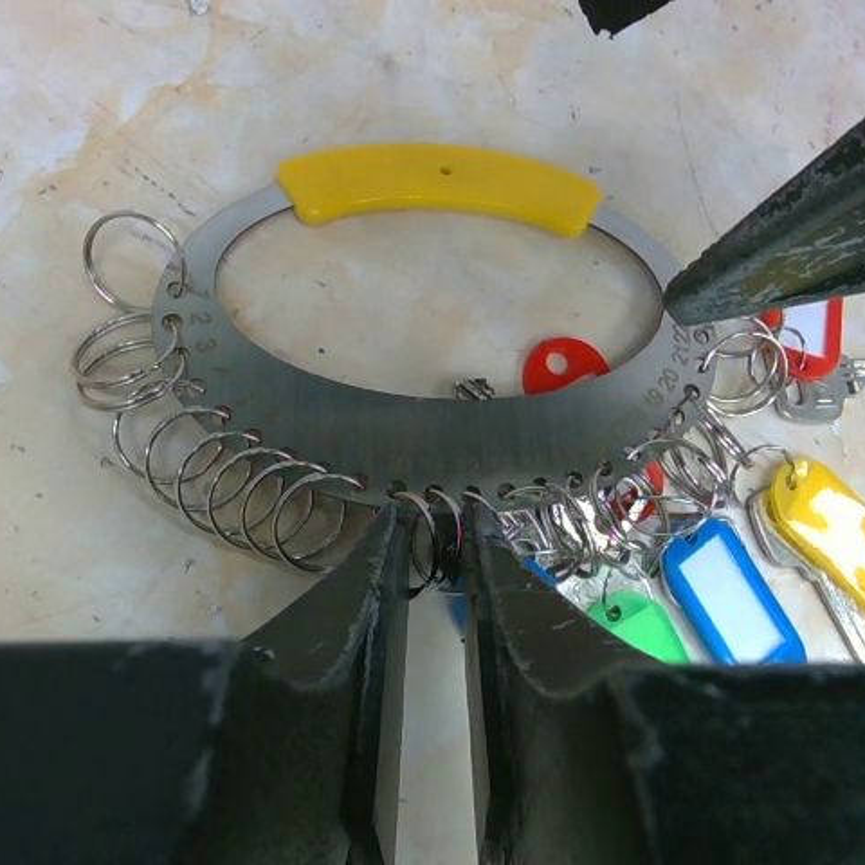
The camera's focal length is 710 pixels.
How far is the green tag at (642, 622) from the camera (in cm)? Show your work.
True size ≈ 2.0 cm
Opposite edges: (606, 600), (683, 647)
Size in the image = sqrt((683 - 606)^2 + (647 - 600)^2) = 90 px
Depth = focal length * true size / size in the image = 710 * 2.0 / 90 = 15.8 cm
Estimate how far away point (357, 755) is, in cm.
6.1
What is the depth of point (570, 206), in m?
0.180
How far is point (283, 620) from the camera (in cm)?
8.8
